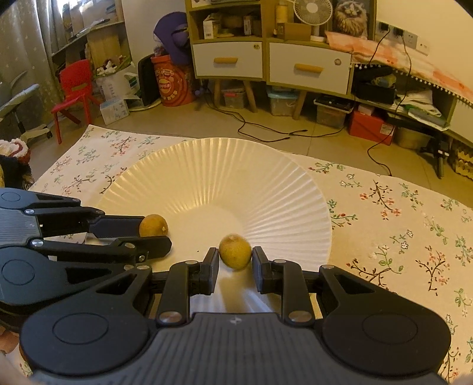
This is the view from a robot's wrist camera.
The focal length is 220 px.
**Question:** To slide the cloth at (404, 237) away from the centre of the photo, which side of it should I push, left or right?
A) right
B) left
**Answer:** B

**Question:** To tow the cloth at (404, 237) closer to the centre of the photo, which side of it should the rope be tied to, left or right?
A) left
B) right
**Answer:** A

